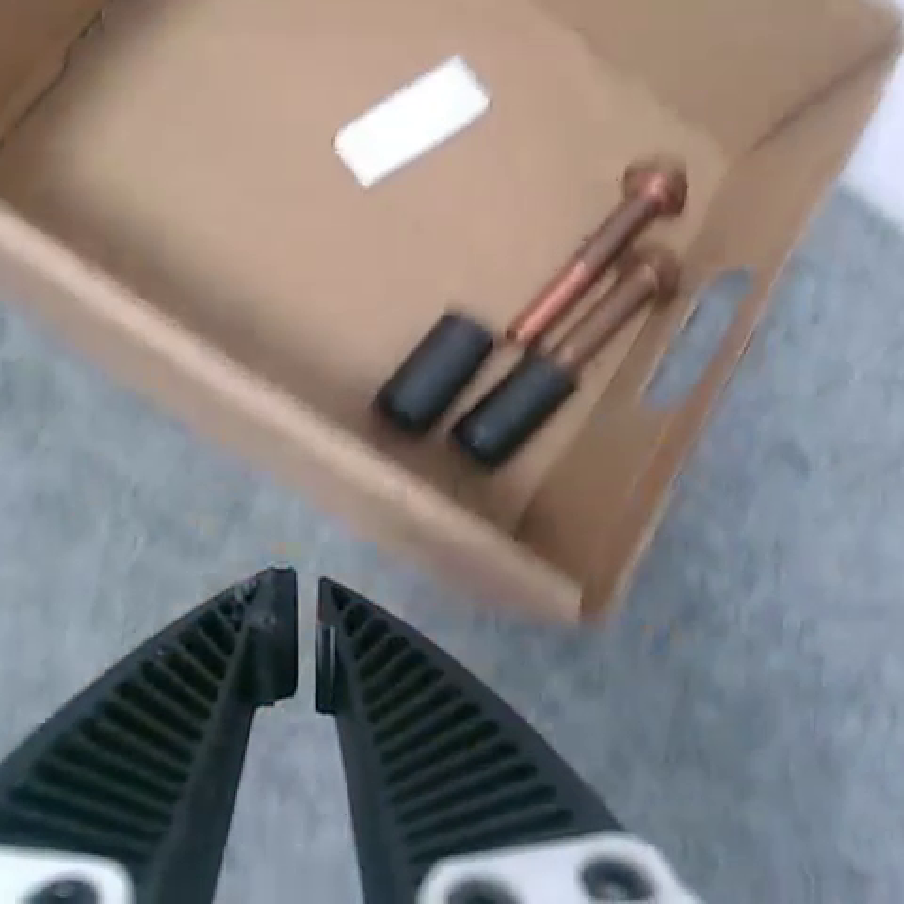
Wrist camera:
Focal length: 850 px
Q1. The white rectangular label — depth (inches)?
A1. Approx. 10.2 inches

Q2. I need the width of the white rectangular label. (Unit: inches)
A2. Approx. 0.8 inches

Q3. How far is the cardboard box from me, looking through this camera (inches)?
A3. Approx. 7.3 inches

